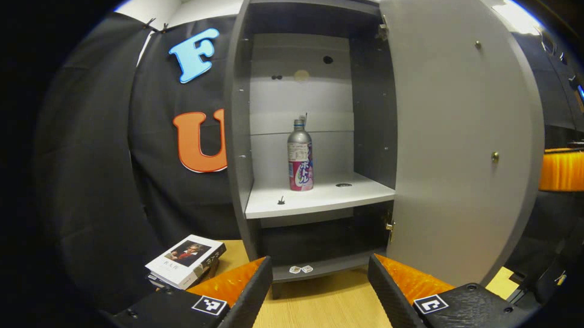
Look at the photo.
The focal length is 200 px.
depth to the cabinet located at (301, 107) - 61.0 centimeters
depth to the spot at pixel (429, 269) - 26.1 centimeters
depth to the spot at pixel (172, 107) - 72.6 centimeters
depth to the spot at pixel (203, 170) - 76.8 centimeters
depth to the spot at pixel (296, 99) - 60.5 centimeters
depth to the spot at pixel (449, 116) - 23.1 centimeters
